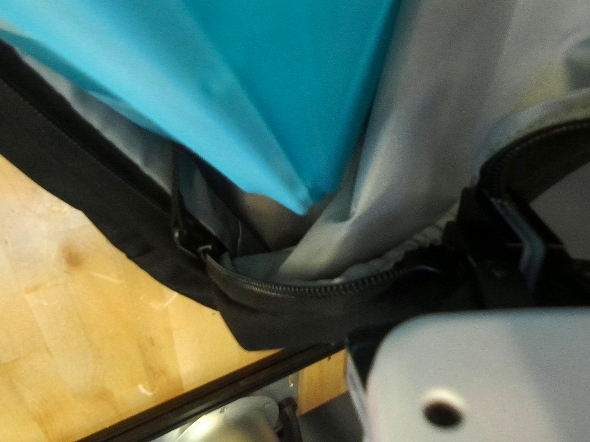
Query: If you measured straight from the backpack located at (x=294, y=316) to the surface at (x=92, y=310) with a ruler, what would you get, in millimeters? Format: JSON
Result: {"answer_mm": 217}
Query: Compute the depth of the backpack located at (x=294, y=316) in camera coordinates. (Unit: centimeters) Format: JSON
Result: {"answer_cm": 16.7}
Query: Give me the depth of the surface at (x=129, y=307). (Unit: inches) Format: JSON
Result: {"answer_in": 13.3}
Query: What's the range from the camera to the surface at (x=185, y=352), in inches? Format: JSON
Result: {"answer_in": 15.7}
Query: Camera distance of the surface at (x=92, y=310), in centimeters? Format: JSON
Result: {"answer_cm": 32.4}
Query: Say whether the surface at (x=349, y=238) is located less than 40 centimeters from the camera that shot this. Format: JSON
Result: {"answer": true}
